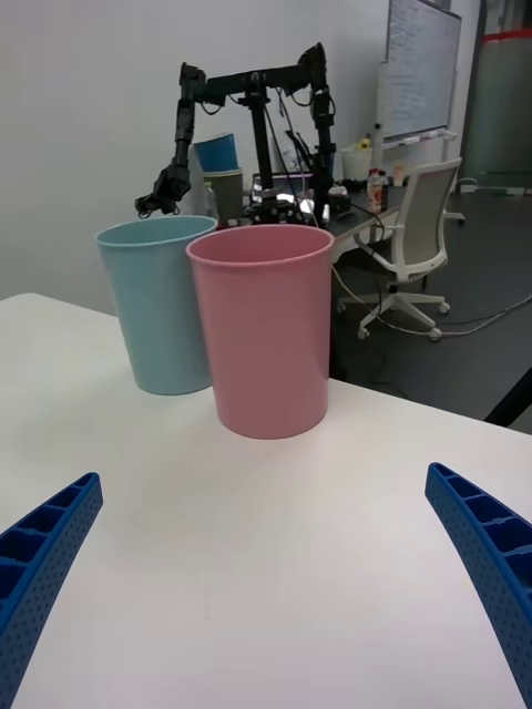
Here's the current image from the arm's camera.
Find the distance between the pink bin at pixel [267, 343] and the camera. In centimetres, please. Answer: Its depth is about 46 cm.
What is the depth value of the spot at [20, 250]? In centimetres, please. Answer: Around 156 cm.
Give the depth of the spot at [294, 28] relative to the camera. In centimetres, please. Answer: Somewhere near 251 cm.
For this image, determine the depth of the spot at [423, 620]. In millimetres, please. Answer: I'd estimate 330 mm.
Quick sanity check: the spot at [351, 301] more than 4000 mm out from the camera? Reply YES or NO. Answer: NO.
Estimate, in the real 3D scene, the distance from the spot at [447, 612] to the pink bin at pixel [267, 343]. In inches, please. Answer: Just about 11 in.
